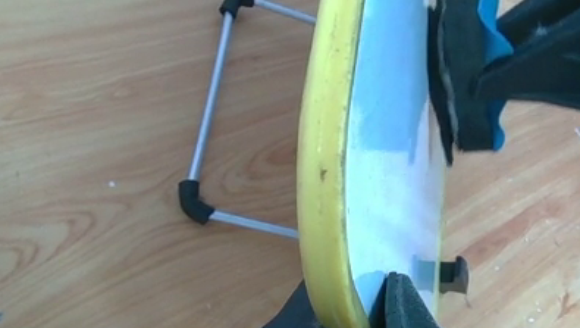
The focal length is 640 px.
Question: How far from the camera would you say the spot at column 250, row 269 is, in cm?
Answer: 33.6 cm

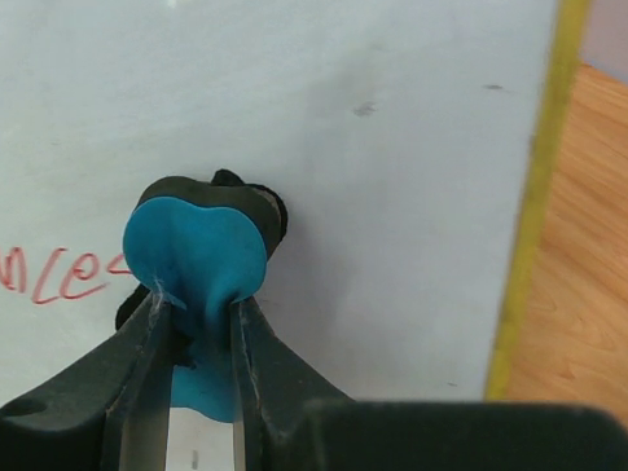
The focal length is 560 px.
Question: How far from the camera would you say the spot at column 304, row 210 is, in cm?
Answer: 15.0 cm

